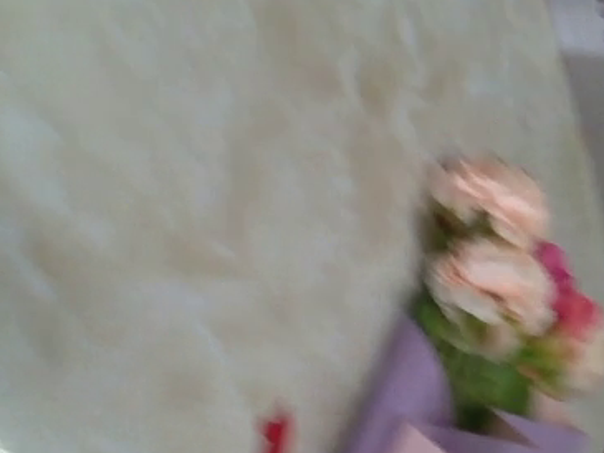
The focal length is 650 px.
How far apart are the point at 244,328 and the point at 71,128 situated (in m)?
0.123

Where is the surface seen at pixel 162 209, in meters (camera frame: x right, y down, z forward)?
(-0.058, -0.007, 0.267)

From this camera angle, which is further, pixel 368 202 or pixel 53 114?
pixel 368 202

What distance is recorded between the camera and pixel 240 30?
11.41 inches

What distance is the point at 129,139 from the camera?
25.4 cm

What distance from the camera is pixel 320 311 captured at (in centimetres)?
34.2

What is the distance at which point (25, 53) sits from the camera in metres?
0.221

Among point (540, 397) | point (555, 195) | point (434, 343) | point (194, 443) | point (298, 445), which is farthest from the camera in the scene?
point (555, 195)

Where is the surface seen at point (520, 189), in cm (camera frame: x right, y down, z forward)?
(12.6, -2.2, 38.6)

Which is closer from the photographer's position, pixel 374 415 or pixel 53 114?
pixel 53 114

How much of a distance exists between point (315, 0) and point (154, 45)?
0.319 ft

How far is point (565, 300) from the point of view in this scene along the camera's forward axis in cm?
45.8

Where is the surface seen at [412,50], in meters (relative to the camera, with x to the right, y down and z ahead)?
(0.063, -0.101, 0.379)

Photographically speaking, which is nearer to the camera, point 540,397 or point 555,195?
point 540,397

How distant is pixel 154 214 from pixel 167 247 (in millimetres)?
16

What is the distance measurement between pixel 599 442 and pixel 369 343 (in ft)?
1.333

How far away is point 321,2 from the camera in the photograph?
1.062 ft

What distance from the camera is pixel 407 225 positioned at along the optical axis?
1.281 ft

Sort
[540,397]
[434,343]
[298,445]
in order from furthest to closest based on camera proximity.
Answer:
[540,397]
[434,343]
[298,445]

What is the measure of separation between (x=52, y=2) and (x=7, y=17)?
18 mm

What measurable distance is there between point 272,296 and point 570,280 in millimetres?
245

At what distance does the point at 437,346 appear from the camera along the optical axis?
390 mm

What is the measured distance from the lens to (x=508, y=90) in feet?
1.516
